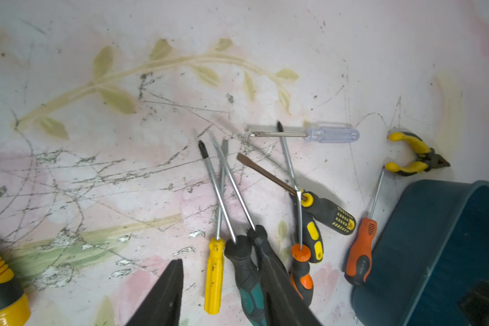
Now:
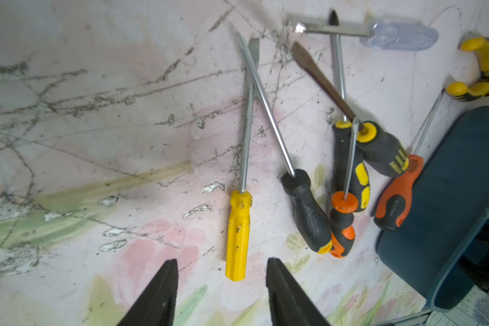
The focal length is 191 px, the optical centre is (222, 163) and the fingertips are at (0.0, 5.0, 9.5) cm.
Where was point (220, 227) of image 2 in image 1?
[201, 266]
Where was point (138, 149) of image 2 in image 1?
[147, 204]
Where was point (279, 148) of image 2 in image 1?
[243, 209]
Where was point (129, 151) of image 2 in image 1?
[142, 206]
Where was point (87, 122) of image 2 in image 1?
[120, 188]
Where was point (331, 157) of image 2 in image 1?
[291, 215]
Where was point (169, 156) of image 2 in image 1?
[167, 210]
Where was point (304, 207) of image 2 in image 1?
[263, 255]
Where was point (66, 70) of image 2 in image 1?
[114, 159]
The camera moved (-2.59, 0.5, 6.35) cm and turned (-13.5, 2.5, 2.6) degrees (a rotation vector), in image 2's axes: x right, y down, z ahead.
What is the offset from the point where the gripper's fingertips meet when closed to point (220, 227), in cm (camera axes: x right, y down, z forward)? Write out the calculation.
Same point in image 1: (201, 266)
Lens distortion: small
Without the rotation = (201, 266) rotated by (13.5, -2.5, -2.6) degrees = (198, 215)
Shift in x = 198 - 220 = -22 px
Pixels from centre = 198 - 222 = -24 px
Depth = (focal length * move right - pixels from centre * move ahead) / shift = (191 * (-2.59) - (-24) * 6.35) / (-22) = (-494.69 - (-152.4)) / (-22) = -342.29 / (-22) = 15.6 cm
Right of the camera: about -0.2 cm
Down from the camera: about 4.9 cm
Offset = (right, down, depth) - fingertips = (-0.2, 4.9, 15.6) - (0.0, 5.0, 9.5) = (-0.2, -0.1, 6.1) cm
Between the fingers? no
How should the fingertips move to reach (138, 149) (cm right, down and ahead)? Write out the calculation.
Same point in image 1: (147, 204)
Lens distortion: small, but non-square pixels can throw off triangulation
Depth: about 11.1 cm
Right of the camera = (x - centre x) * depth / focal length = (138 - 222) * 11.1 / 191 = -4.9 cm
Down from the camera = (y - centre y) * depth / focal length = (149 - 163) * 11.1 / 191 = -0.8 cm
Offset = (right, down, depth) - fingertips = (-4.9, -0.8, 11.1) - (0.0, 5.0, 9.5) = (-4.9, -5.8, 1.6) cm
Between the fingers? no
